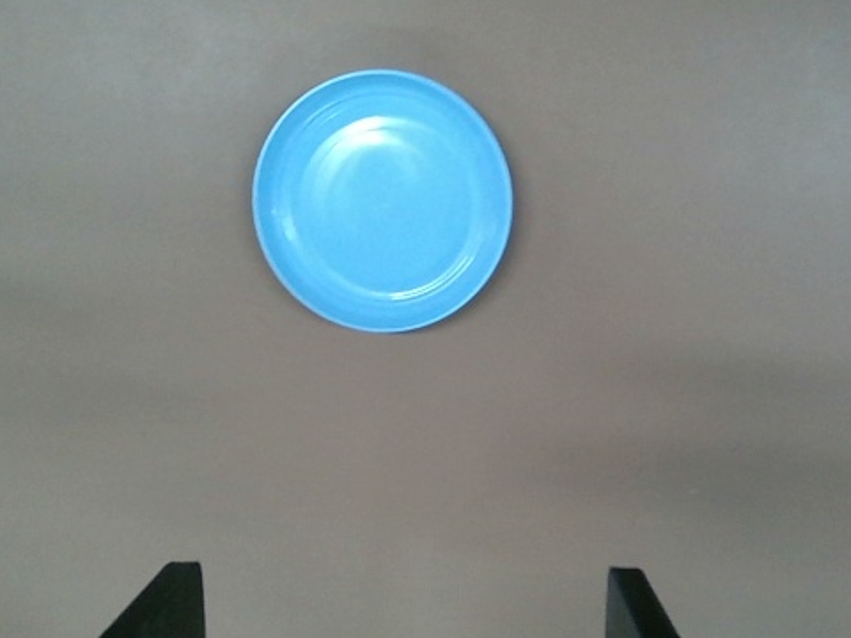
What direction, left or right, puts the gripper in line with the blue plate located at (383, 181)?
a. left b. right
a
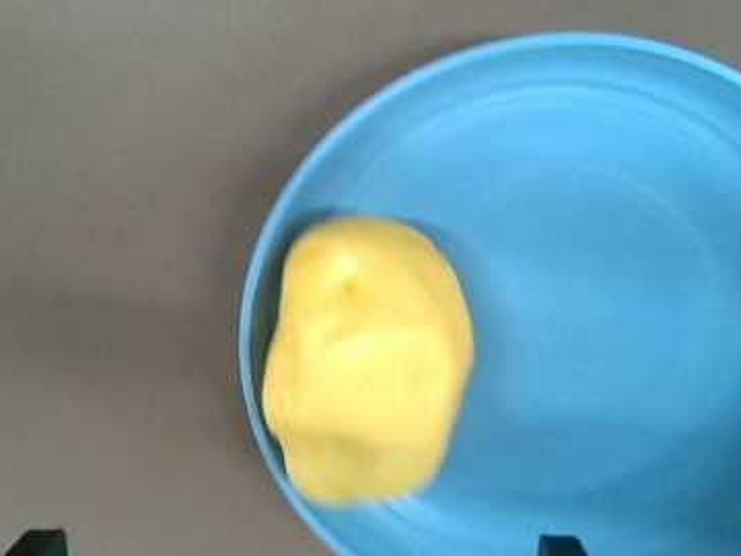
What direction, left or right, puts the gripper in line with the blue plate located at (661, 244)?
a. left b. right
b
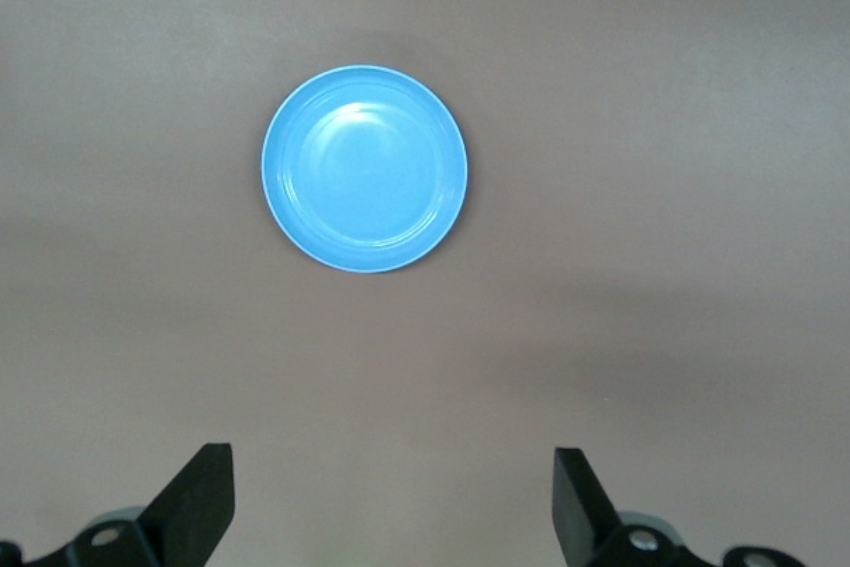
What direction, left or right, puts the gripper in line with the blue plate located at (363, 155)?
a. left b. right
a
